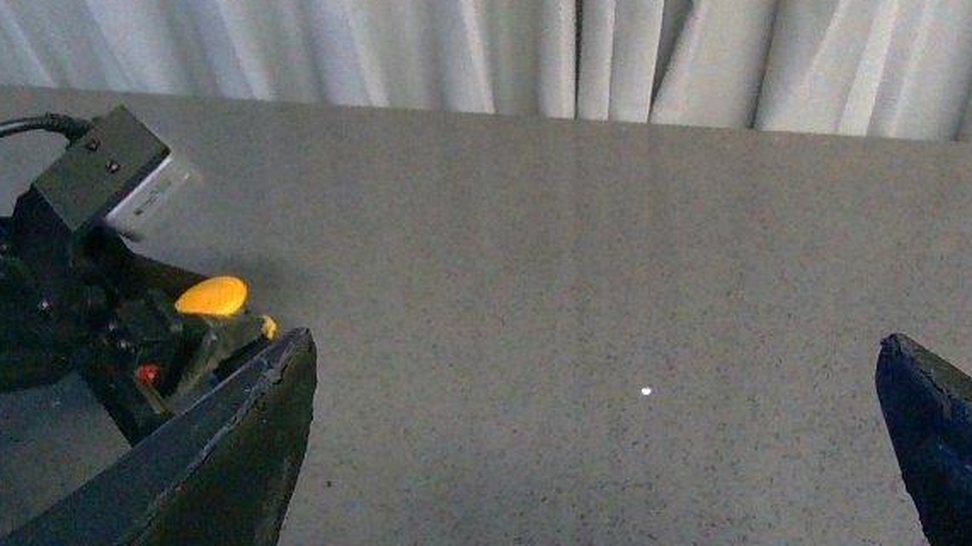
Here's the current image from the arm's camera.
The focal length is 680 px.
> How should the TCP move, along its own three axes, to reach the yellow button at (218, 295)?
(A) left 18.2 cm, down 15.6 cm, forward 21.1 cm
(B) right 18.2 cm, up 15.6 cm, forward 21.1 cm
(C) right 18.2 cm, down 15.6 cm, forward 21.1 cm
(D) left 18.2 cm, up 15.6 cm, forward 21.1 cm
A
